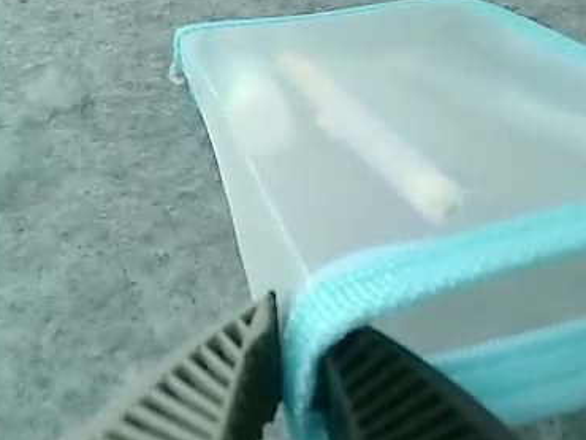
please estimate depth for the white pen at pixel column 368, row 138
about 23 cm
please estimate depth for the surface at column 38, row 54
about 31 cm
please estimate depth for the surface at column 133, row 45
about 31 cm
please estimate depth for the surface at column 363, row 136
about 23 cm
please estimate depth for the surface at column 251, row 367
about 11 cm
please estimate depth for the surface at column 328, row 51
about 27 cm
